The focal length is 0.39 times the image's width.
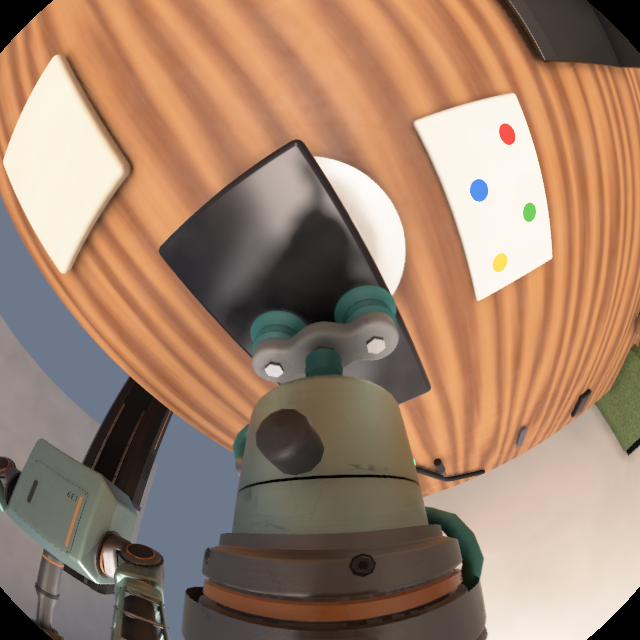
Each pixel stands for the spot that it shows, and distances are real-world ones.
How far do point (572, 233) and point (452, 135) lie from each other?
0.741ft

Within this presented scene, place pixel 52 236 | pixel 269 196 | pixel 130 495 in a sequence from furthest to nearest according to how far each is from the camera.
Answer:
pixel 130 495 → pixel 52 236 → pixel 269 196

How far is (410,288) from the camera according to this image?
0.244m

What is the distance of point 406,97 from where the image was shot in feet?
0.463

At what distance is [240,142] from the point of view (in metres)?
0.164

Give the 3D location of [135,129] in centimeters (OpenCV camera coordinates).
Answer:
(-17.3, -17.8, 14.0)

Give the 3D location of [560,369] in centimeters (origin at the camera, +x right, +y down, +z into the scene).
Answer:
(49.6, 10.2, 34.1)

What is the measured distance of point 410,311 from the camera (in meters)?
0.259

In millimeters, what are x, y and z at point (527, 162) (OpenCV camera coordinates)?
(206, -156, 153)

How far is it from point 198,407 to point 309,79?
1.440 feet

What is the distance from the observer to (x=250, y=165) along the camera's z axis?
17.6cm

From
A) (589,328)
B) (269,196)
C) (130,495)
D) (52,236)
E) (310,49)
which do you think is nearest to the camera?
(269,196)

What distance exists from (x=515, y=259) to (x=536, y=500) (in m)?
1.021

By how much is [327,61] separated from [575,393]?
86.2cm

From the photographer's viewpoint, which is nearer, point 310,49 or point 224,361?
point 310,49

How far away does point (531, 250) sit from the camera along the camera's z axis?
0.674 feet

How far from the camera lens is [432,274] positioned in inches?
9.23

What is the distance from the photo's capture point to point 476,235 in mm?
202

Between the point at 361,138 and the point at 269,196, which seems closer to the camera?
the point at 269,196

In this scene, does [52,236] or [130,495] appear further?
[130,495]

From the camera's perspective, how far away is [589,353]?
1.068ft

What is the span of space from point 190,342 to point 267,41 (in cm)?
32.7

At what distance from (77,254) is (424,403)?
527 millimetres
